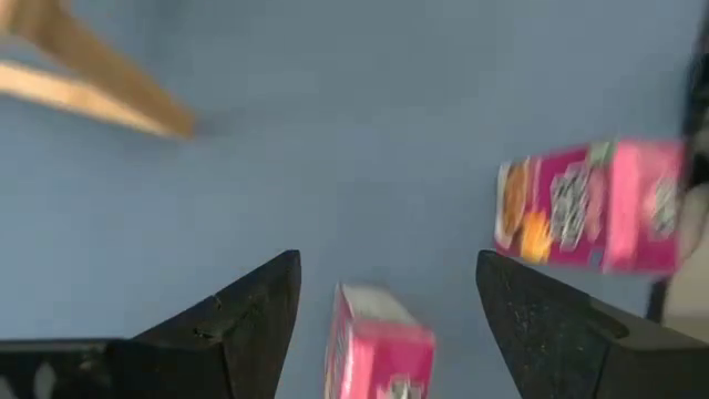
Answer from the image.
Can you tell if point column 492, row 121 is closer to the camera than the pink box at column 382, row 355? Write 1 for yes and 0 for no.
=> 0
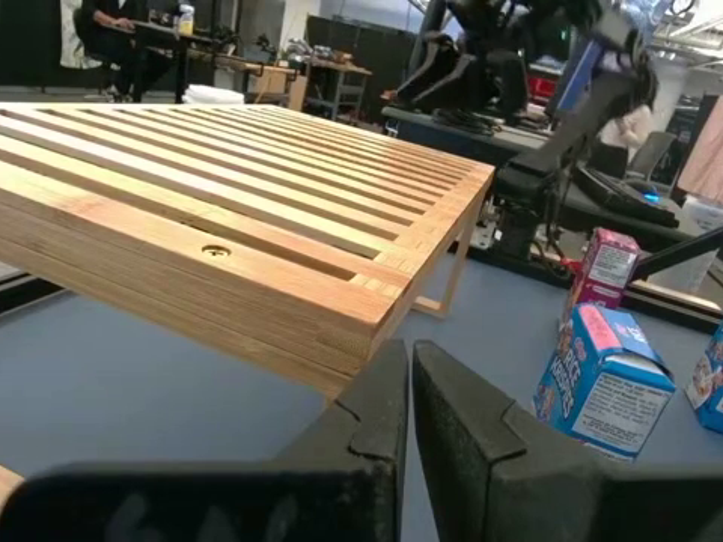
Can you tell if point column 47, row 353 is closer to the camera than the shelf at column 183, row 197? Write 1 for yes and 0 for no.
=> 0
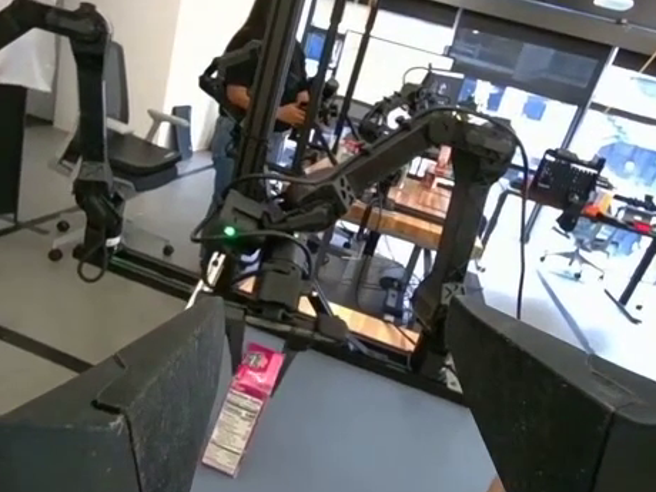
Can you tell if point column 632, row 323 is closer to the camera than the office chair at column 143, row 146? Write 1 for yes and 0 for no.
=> 0
